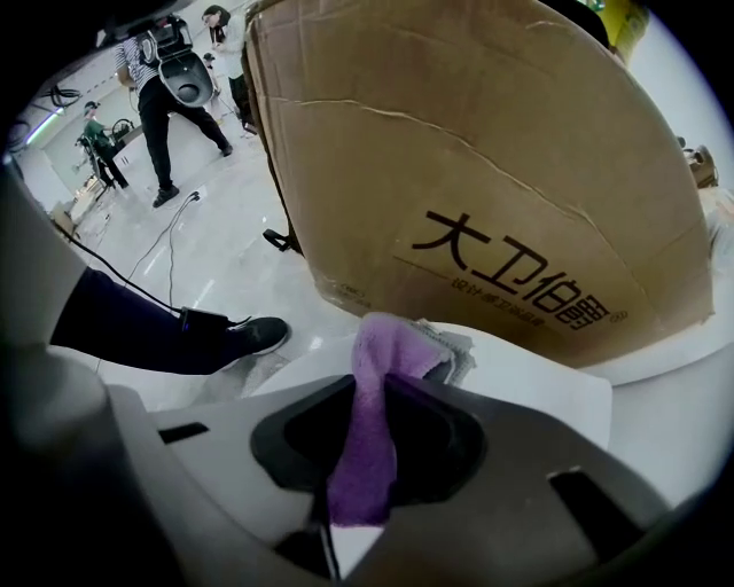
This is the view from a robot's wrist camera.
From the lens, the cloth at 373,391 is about 9.8 cm away.
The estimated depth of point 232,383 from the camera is 44.5 cm.
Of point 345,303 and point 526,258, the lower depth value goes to point 526,258.
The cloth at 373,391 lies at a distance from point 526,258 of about 21.9 cm.
